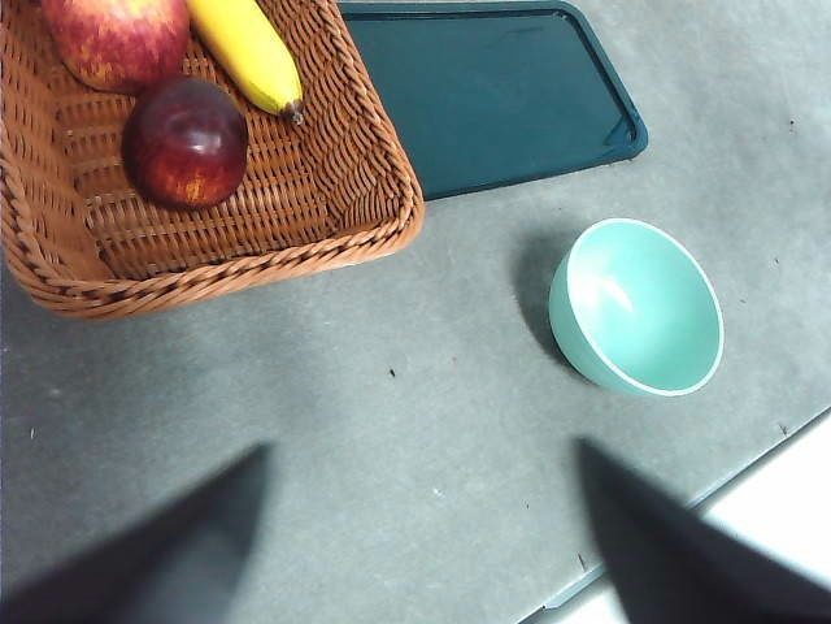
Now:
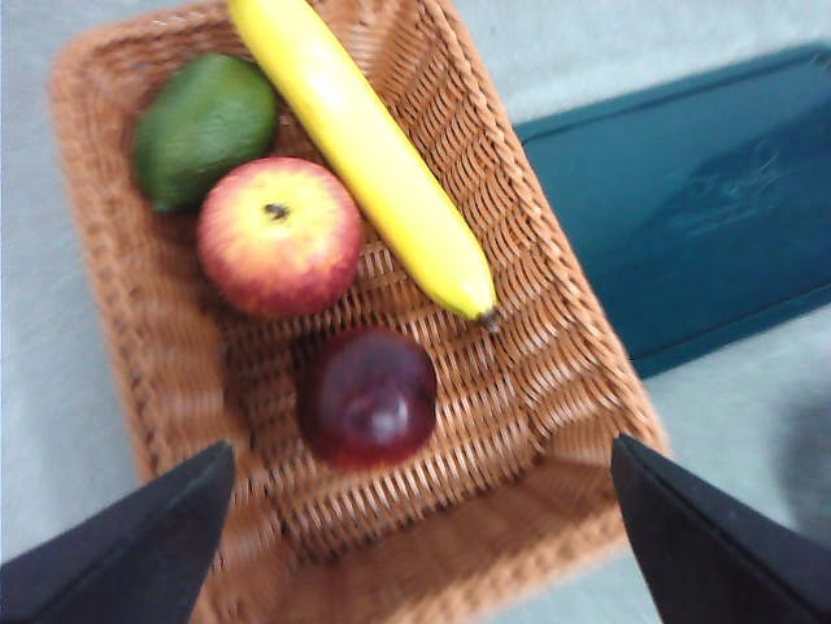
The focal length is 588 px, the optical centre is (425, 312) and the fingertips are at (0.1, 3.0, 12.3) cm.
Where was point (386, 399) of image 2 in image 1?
[203, 119]
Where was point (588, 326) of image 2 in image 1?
[373, 113]
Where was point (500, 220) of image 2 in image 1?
[310, 43]
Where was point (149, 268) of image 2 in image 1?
out of view
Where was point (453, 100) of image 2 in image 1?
out of view
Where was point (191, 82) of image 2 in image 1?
out of view
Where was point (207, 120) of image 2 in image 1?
out of view
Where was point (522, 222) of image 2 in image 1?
[327, 41]
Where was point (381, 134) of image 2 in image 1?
out of view
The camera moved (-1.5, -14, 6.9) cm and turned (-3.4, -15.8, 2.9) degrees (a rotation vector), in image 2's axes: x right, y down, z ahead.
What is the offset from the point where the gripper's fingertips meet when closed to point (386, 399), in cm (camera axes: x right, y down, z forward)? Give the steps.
In image 1: (203, 119)
Lens distortion: small
Corrected for the turn = (203, 119) rotated by (3.4, 15.8, -2.9) degrees = (362, 100)
Parallax in y = 100 - 399 = -299 px
Pixels from centre = 100 - 312 = -212 px
Depth = (focal length × move down - pixels from centre × move ahead) / parallax = (588 × (-14) - (-212) × 6.9) / (-299) = (-8232 - (-1462.8)) / (-299) = -6769.2 / (-299) = 22.6 cm
Right of the camera = (x - centre x) × depth / focal length = (386 - 425) × 22.6 / 588 = -1.5 cm
Down from the camera = (y - centre y) × depth / focal length = (399 - 312) × 22.6 / 588 = 3.3 cm
From the fingertips = (right, down, depth) - fingertips = (-1.5, 3.3, 22.6) - (0.1, 3.0, 12.3) = (-1.6, 0.3, 10.3) cm
Between the fingers? no
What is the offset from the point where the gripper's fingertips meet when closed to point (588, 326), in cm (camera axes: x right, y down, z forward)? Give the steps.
In image 1: (373, 113)
Lens distortion: small
Corrected for the turn = (373, 113) rotated by (3.4, 15.8, -2.9) degrees = (526, 69)
Parallax in y = 69 - 326 = -257 px
Pixels from centre = 69 - 312 = -243 px
Depth = (focal length × move down - pixels from centre × move ahead) / parallax = (588 × (-14) - (-243) × 6.9) / (-257) = (-8232 - (-1676.7)) / (-257) = -6555.3 / (-257) = 25.5 cm
Right of the camera = (x - centre x) × depth / focal length = (588 - 425) × 25.5 / 588 = 7.1 cm
Down from the camera = (y - centre y) × depth / focal length = (326 - 312) × 25.5 / 588 = 0.6 cm
From the fingertips = (right, down, depth) - fingertips = (7.1, 0.6, 25.5) - (0.1, 3.0, 12.3) = (7.0, -2.4, 13.2) cm
Between the fingers? no
